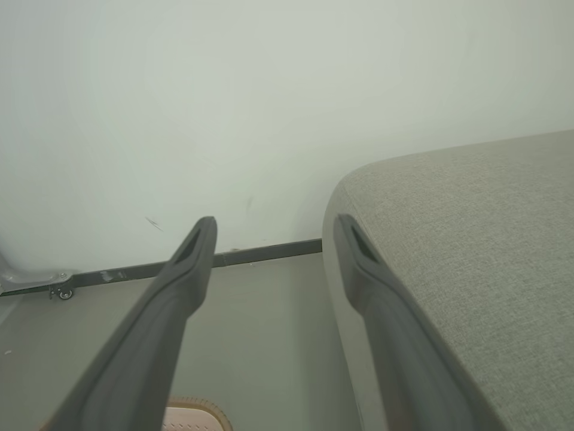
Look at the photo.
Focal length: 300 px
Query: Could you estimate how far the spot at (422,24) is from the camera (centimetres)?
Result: 59.9
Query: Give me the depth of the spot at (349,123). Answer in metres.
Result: 0.695
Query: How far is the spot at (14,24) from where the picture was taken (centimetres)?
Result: 51.9
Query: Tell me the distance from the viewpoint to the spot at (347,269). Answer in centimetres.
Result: 9.3
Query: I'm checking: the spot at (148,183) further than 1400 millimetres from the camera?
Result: no
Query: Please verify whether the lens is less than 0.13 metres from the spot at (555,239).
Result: no
